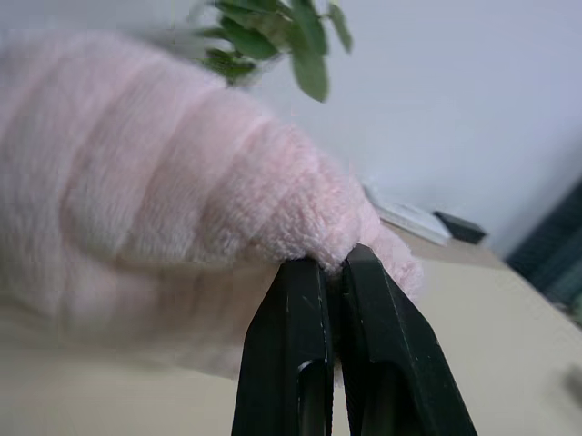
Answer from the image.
distance camera pixel x=429, y=338
I need it in cm. No need to be exact. Answer: 7
depth of pixel x=120, y=239
I need it in cm. No need to be exact. Answer: 8
Estimate how far pixel x=308, y=315 lies from pixel x=269, y=175 in the physical scene. I need it in cm. No need to be exact. Answer: 3
